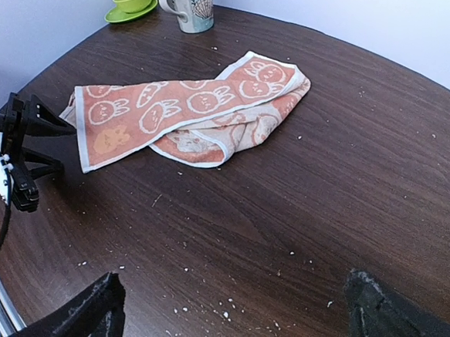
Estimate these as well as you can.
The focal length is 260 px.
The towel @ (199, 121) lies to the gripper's left.
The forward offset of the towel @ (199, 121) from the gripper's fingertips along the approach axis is 25.7 cm.
